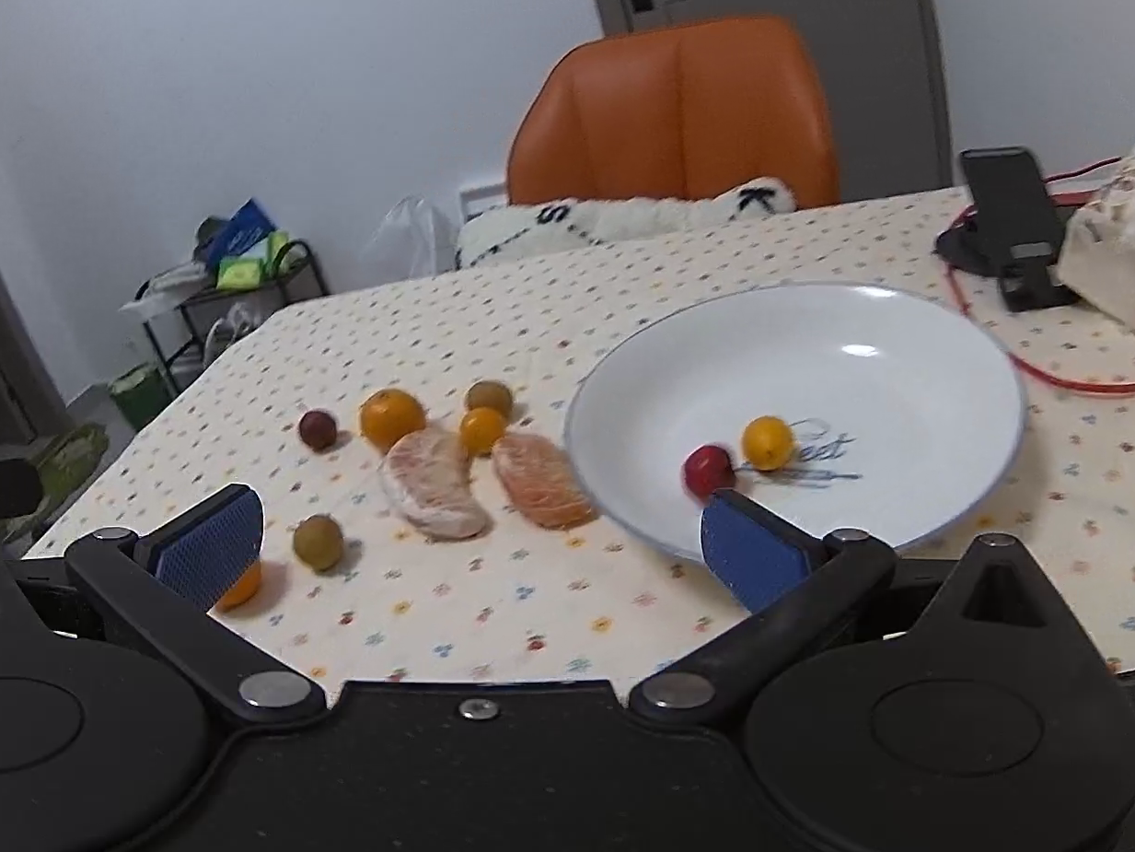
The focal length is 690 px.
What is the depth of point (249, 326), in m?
1.978
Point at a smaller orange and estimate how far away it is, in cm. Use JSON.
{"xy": [481, 427], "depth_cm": 36.6}
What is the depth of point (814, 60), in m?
1.509
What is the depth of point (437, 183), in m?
1.922
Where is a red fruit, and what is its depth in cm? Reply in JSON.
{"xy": [706, 469], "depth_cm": 27.2}
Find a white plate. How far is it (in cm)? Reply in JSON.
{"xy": [906, 407], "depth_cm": 28.0}
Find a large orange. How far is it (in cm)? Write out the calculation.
Position in the image: (389, 415)
Edge pixels: (363, 433), (416, 399)
Size in the image = √((416 - 363)² + (433 - 399)²) = 63 px
Physical size ≈ 3.7 cm
Distance from the camera = focal length × physical size / size in the image = 690 × 3.7 / 63 = 40.5 cm
